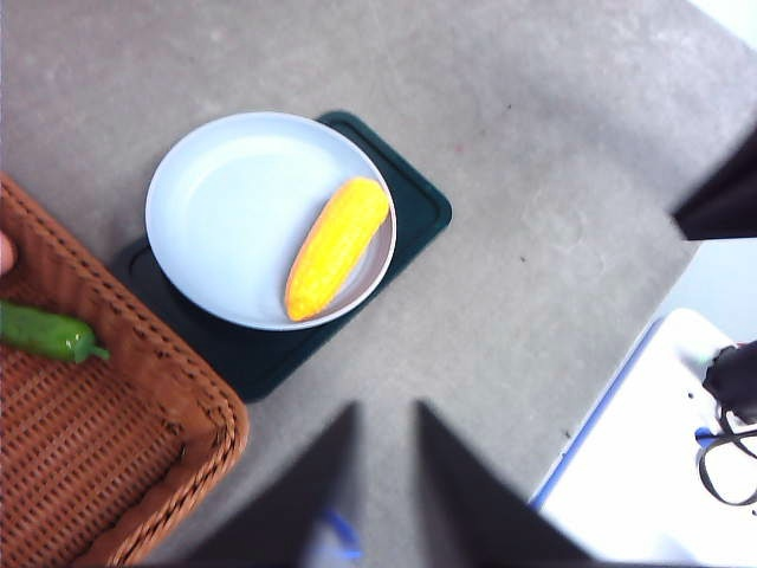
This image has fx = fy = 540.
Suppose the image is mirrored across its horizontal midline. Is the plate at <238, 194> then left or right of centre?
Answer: left
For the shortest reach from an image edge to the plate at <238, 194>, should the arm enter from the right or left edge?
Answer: left
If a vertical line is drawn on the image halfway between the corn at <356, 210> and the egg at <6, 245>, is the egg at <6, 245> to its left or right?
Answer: left
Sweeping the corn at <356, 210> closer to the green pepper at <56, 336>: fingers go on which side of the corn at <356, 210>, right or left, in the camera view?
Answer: right
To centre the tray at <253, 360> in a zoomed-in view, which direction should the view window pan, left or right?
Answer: left
